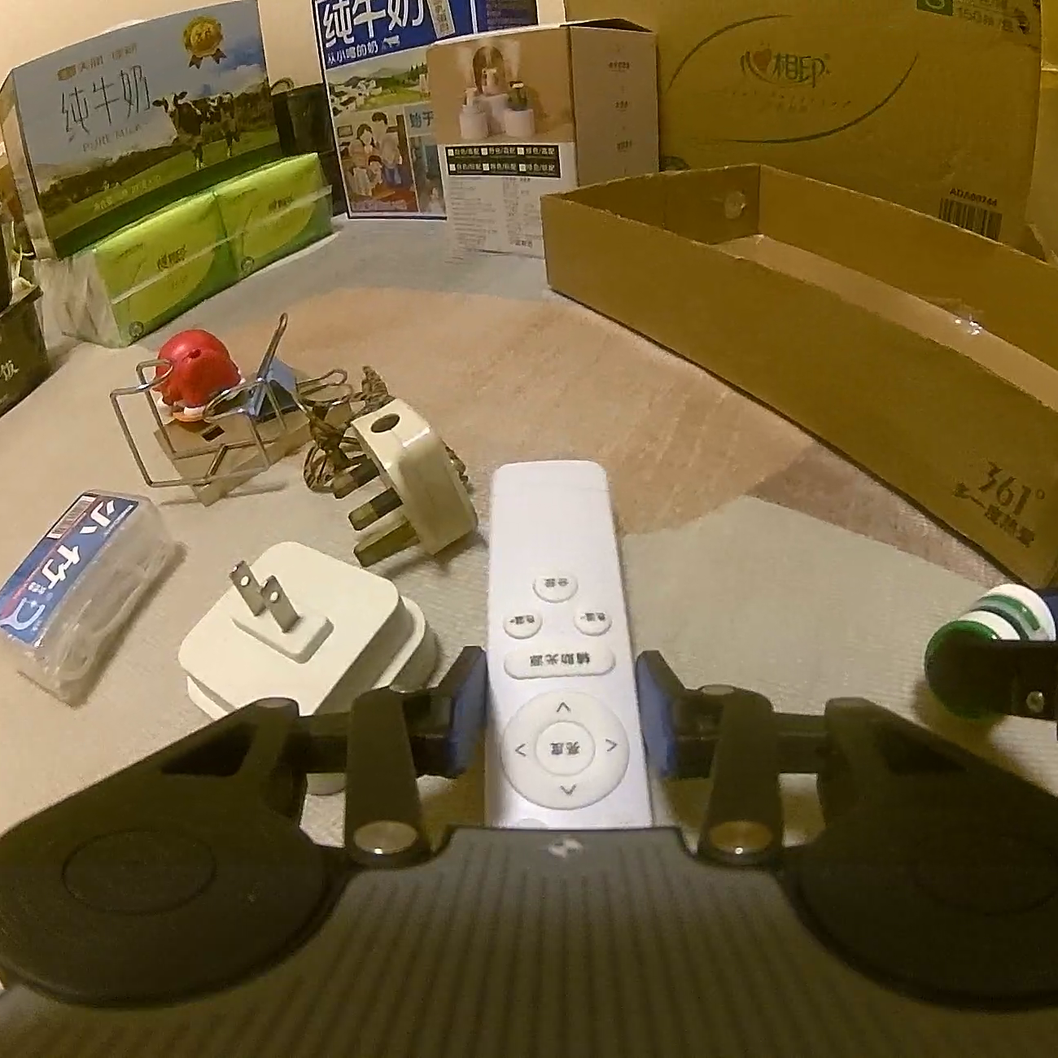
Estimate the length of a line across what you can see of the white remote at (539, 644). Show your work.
Physical span ≈ 3.5 cm
Edge pixels: (487, 644), (630, 644)
Apparent span = 630 - 487 = 143 px
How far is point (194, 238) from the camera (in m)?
0.421
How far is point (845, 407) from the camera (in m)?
0.221
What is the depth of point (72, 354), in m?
0.427
